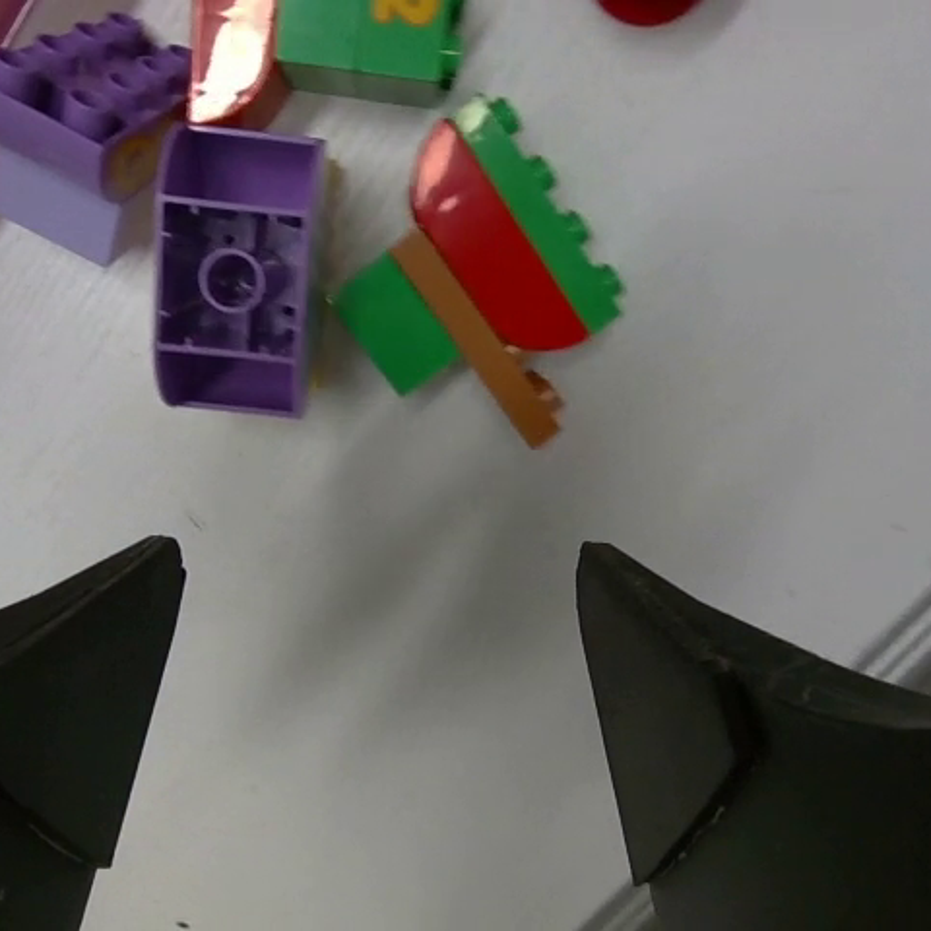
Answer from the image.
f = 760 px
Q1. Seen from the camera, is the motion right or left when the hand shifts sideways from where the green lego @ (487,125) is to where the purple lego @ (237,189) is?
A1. left

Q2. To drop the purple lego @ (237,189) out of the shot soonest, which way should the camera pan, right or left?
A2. right

